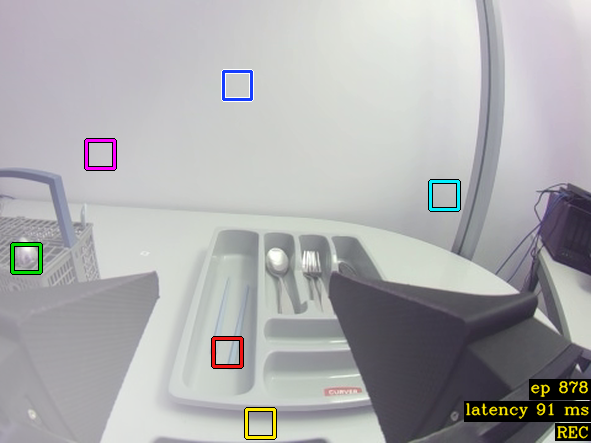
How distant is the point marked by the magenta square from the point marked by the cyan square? ~43.8 inches
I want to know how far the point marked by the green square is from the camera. ~7.7 inches
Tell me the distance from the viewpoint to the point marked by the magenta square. ~25.5 inches
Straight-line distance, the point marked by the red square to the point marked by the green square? ~10.5 inches
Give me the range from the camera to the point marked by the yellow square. ~8.9 inches
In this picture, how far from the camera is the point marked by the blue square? ~25.6 inches
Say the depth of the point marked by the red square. ~12.3 inches
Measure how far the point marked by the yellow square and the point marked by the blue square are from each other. ~27.8 inches
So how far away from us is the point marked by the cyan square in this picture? ~34.5 inches
